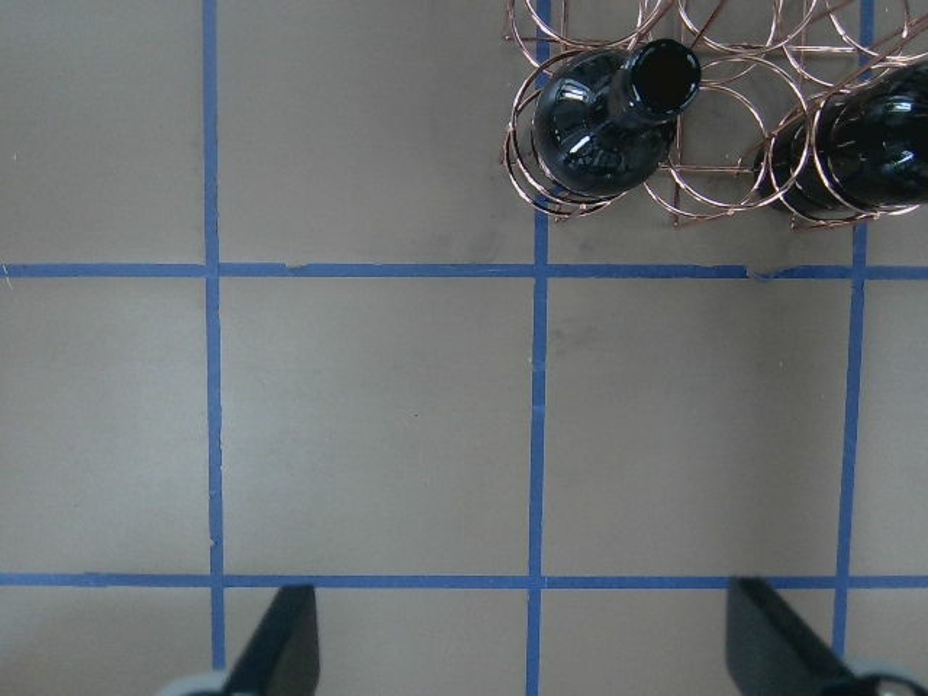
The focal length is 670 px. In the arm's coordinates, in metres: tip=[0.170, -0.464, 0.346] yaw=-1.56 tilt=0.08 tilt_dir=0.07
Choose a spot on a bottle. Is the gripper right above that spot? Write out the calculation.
Bottle: at (603, 123)
Spot straight below the gripper: (487, 417)
Error right in the image ≈ 0.052 m
Error up in the image ≈ 0.157 m
Image right, in the arm's axes = (cos(yaw), sin(yaw)) = (cos(-1.56), sin(-1.56)) = (0.011, -1.000)
Image up, in the arm's axes = (-sin(yaw), cos(yaw)) = (1.000, 0.011)
Move = error right × image right + error up × image up = 0.052 × (0.011, -1.000) + 0.157 × (1.000, 0.011) = (0.158, -0.050) m
Target = tip + move = (0.170, -0.464) + (0.158, -0.050) = (0.328, -0.514) m
Length of the move = √(0.158² + (-0.050)²) = 0.166 m
Lined up (within 0.02 m)? 0.166 ≥ 0.02, so no
